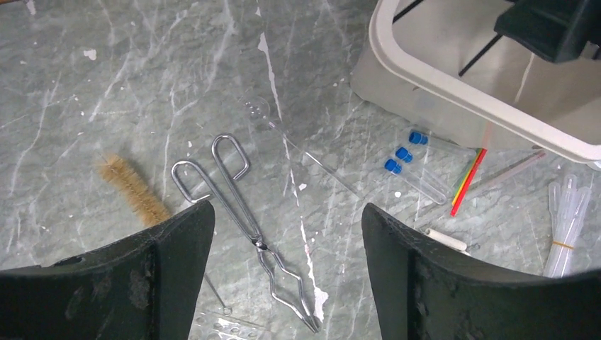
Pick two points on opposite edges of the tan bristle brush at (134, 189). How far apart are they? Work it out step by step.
Real size ≈ 2.3 cm
Opposite edges: (125, 198), (144, 181)
Size in the image = √((144 − 125)² + (198 − 181)²) = 25 px
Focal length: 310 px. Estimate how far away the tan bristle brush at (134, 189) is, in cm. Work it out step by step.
Depth = focal length × real size / size in the image = 310 × 2.3 / 25 = 28.5 cm
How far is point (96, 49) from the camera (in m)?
0.314
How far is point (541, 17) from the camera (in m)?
0.224
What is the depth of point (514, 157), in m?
0.379
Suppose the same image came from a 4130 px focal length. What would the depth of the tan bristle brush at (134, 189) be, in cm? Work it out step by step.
Depth = focal length × real size / size in the image = 4130 × 2.3 / 25 = 380.0 cm
